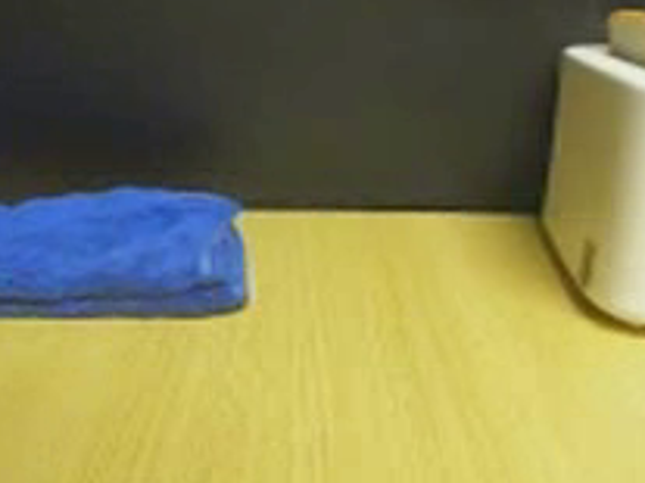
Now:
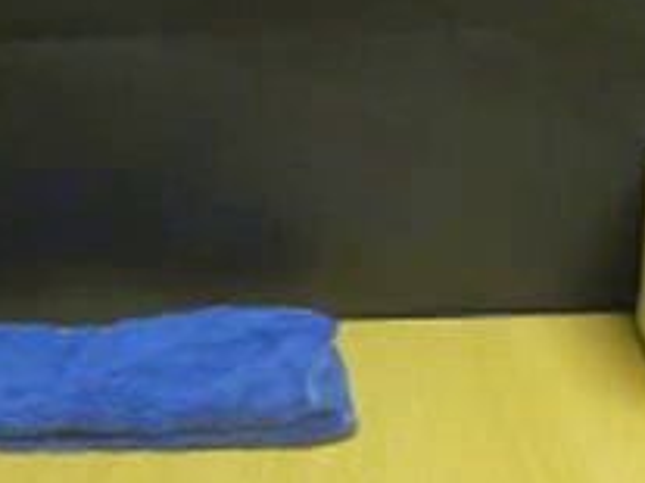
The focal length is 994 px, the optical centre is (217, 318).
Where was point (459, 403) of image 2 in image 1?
[352, 280]
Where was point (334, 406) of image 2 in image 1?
[226, 278]
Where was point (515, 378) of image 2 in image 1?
[410, 258]
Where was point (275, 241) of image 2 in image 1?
[183, 126]
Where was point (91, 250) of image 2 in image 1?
[3, 136]
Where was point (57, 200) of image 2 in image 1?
out of view
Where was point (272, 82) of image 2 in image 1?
out of view
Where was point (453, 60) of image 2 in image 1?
out of view
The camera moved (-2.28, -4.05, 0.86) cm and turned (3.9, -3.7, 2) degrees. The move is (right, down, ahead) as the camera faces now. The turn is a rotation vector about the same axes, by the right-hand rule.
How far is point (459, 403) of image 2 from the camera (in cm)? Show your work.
Same point in image 1: (352, 280)
Lens distortion: too large to triangulate
Depth ≈ 56.9 cm
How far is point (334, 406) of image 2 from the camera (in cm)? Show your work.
Same point in image 1: (226, 278)
Lens distortion: too large to triangulate
Depth ≈ 55.1 cm
